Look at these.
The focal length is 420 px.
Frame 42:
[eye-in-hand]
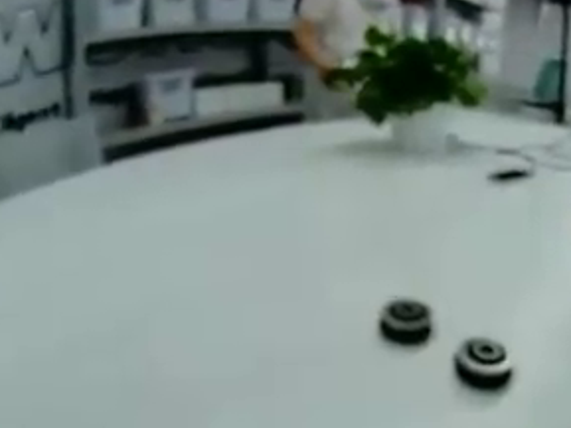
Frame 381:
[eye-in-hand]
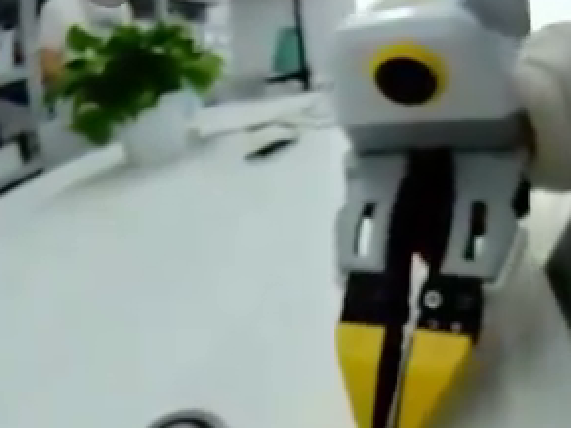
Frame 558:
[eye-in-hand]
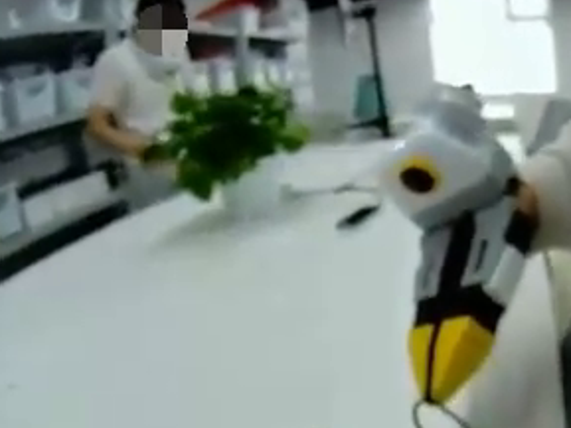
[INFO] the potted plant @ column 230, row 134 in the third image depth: 86.0 cm.
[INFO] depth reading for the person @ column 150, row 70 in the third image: 156.0 cm.
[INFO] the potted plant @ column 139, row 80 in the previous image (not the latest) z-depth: 70.8 cm.
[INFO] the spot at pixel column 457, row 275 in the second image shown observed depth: 14.1 cm.
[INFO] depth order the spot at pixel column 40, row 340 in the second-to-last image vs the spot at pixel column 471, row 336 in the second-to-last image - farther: The spot at pixel column 40, row 340 in the second-to-last image.
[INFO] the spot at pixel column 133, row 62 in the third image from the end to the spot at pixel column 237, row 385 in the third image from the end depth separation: 224.7 cm.
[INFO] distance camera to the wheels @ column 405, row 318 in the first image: 30.8 cm.
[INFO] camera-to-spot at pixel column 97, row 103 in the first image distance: 247.7 cm.
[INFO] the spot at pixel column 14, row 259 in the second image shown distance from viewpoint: 44.3 cm.
